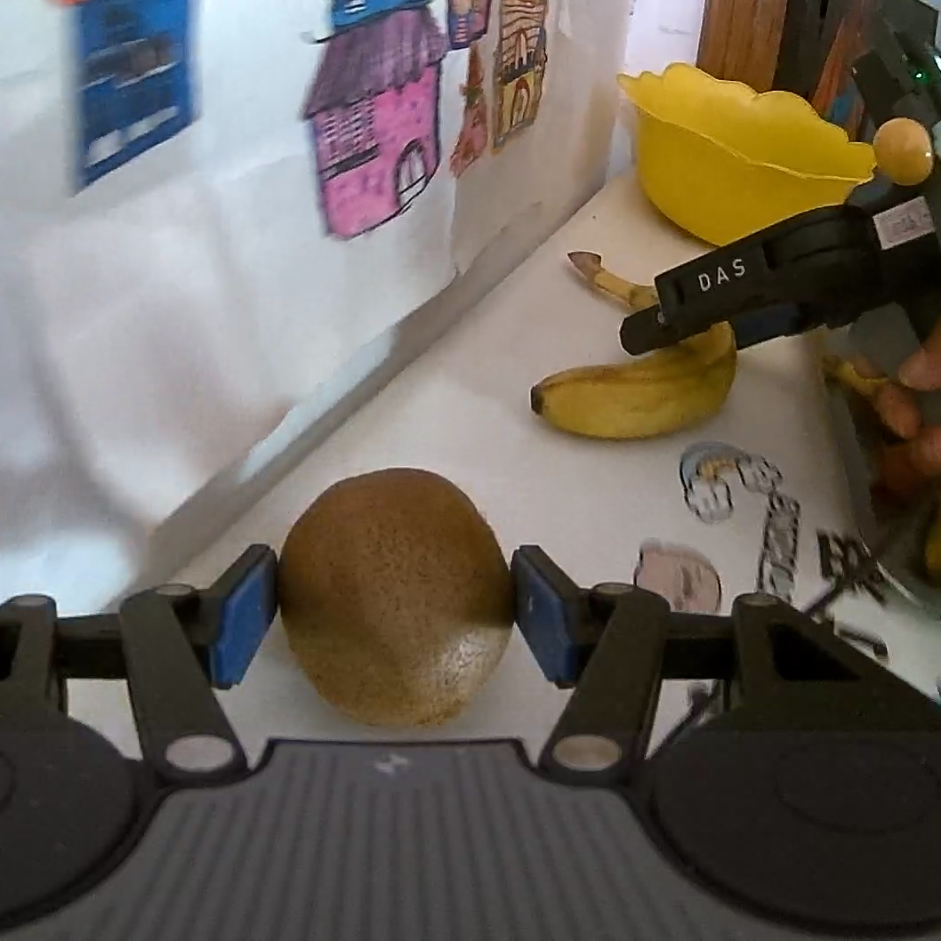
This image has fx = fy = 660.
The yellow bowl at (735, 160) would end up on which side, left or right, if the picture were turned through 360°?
Right
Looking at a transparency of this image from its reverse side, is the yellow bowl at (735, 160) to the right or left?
Left
